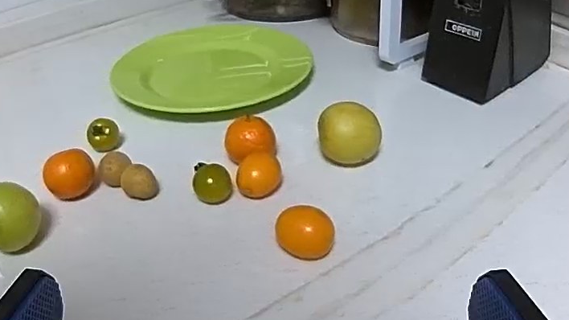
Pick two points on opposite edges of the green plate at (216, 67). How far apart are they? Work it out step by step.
True span ≈ 21.6 cm
Opposite edges: (112, 86), (310, 53)
Span in the image = √((310 - 112)² + (86 - 53)²) = 201 px
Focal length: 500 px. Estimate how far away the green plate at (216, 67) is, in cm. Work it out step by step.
Distance from the camera = focal length · true span / span in the image = 500 · 21.6 / 201 = 53.7 cm
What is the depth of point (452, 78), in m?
0.482
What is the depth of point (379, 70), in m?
0.542
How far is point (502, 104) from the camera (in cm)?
46.4
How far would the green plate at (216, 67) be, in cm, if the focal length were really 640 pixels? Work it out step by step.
Distance from the camera = focal length · true span / span in the image = 640 · 21.6 / 201 = 68.8 cm
